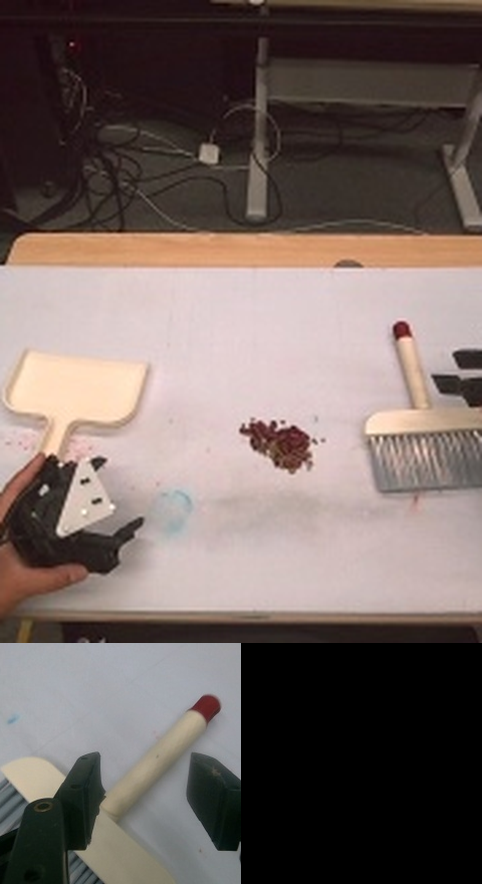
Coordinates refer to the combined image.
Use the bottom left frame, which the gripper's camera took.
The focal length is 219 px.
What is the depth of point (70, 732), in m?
0.206
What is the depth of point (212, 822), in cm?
7.9
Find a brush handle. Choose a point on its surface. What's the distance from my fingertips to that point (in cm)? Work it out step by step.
Where the fingertips would meet: at (144, 776), depth: about 11.2 cm
Brush handle: at (161, 761), depth: about 17.1 cm
Forward = object depth - fingertip depth = 17.1 - 11.2 = 5.9 cm
Right of the fingertips: about 1.8 cm
Down from the fingertips: about -0.8 cm
Straight-line distance = sqrt(forward^2 + right^2 + down^2) = sqrt(5.9^2 + 1.8^2 + (-0.8)^2) = 6.2 cm
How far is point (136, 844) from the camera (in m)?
0.139
